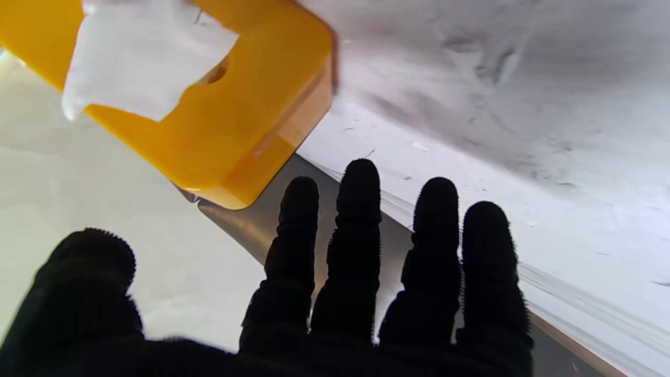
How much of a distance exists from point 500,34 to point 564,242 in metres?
0.154

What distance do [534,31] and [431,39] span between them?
3.9 centimetres

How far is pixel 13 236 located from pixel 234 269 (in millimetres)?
424

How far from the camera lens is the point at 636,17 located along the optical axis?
0.070 m

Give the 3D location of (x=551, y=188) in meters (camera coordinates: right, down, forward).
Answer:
(0.114, -0.002, 0.147)

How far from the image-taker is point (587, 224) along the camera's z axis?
0.503 feet

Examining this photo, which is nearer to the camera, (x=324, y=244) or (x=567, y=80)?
(x=567, y=80)

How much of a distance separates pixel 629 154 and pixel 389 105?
0.114 m

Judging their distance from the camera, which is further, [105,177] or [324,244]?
[105,177]

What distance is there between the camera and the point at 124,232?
1.619ft

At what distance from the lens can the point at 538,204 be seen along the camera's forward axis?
16.6 cm

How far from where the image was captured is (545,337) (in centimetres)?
39.2

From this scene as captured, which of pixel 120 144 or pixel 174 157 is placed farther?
pixel 120 144

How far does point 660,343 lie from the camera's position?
8.49 inches

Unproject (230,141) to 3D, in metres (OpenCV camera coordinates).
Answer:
(-0.047, -0.024, 0.134)

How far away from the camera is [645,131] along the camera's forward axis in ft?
0.302

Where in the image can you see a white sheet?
(142,57)

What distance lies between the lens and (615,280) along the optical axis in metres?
0.182
